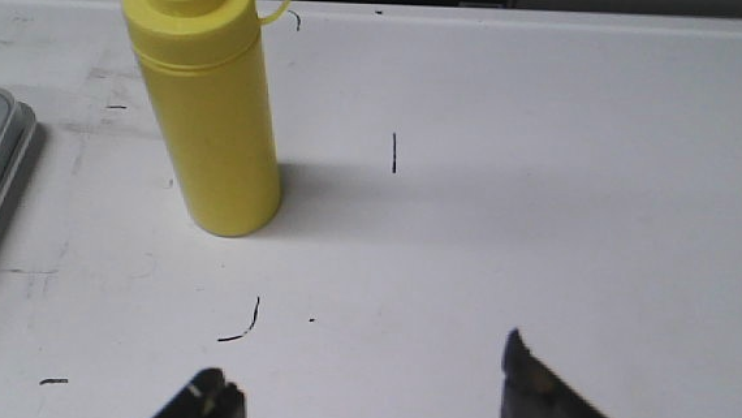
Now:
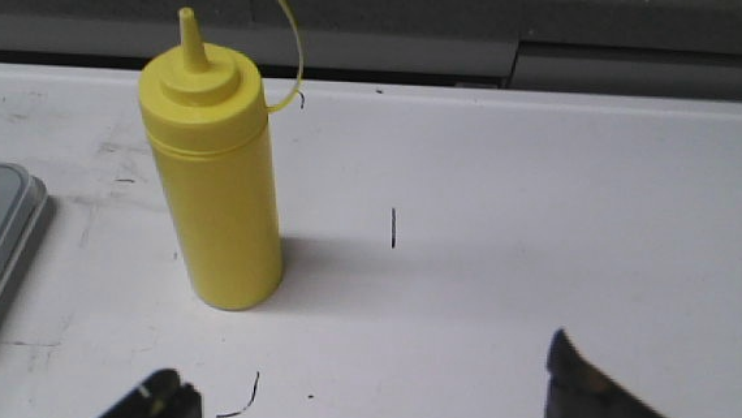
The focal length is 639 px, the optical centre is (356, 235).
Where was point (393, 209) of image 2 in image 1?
[394, 134]
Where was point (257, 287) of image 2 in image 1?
[255, 213]
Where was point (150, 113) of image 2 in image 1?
[135, 25]
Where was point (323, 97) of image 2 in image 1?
[320, 18]
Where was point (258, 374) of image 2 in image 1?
[258, 299]
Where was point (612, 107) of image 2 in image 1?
[622, 26]
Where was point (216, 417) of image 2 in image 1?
[218, 340]
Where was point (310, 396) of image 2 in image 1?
[311, 320]
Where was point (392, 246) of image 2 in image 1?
[393, 172]
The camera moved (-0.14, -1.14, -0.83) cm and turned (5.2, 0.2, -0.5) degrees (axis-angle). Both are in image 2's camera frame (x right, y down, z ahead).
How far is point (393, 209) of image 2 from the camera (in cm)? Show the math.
In image 1: (394, 134)
Lens distortion: small
Corrected for the turn = (394, 134) rotated by (-5.2, -0.2, 0.5) degrees = (392, 193)
Parallax in y = 193 - 209 = -16 px
Pixels from centre = 193 - 235 = -42 px
Depth = (focal length * move down - pixels from centre * move ahead) / parallax = (639 * (-1.14) - (-42) * (-0.83)) / (-16) = (-728.46 - 34.86) / (-16) = -763.32 / (-16) = 47.7 cm
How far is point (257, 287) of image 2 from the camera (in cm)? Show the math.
In image 1: (255, 213)
Lens distortion: small
Corrected for the turn = (255, 213) rotated by (-5.2, -0.2, 0.5) degrees = (253, 270)
Parallax in y = 270 - 287 = -17 px
Pixels from centre = 270 - 235 = 35 px
Depth = (focal length * move down - pixels from centre * move ahead) / parallax = (639 * (-1.14) - 35 * (-0.83)) / (-17) = (-728.46 - (-29.05)) / (-17) = -699.41 / (-17) = 41.1 cm
